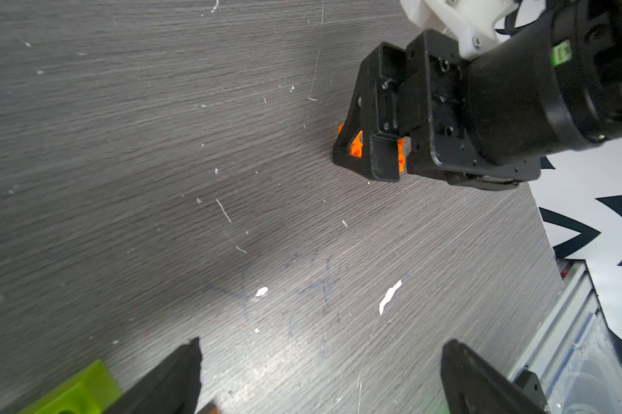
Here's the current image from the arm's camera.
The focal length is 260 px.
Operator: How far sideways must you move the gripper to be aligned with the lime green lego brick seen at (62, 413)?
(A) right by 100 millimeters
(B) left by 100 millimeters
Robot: B
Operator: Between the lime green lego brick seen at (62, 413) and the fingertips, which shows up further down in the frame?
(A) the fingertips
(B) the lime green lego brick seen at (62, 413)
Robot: B
